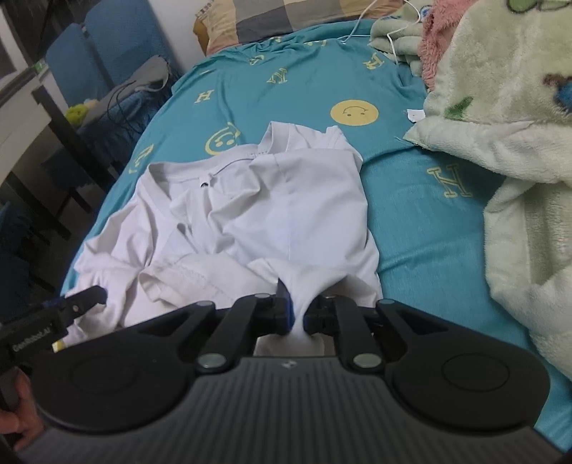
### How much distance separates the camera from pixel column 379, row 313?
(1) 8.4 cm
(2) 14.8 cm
(1)

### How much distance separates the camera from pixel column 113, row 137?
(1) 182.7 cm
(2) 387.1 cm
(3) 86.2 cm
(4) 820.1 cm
(3)

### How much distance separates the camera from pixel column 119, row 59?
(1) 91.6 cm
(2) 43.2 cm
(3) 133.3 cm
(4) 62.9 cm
(1)

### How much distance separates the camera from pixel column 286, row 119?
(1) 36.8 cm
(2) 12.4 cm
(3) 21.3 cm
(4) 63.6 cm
(1)

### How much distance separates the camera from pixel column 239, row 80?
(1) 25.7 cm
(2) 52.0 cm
(2)

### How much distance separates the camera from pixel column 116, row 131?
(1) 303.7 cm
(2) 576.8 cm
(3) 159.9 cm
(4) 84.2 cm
(4)

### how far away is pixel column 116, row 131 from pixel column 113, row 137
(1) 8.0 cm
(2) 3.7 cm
(2)

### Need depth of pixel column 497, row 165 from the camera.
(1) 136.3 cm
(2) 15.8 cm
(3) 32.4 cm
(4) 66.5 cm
(2)

